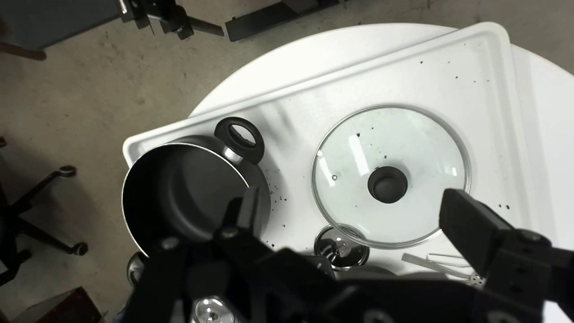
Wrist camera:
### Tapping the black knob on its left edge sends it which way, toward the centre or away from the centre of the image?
Away from the centre.

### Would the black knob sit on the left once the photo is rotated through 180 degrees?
Yes.

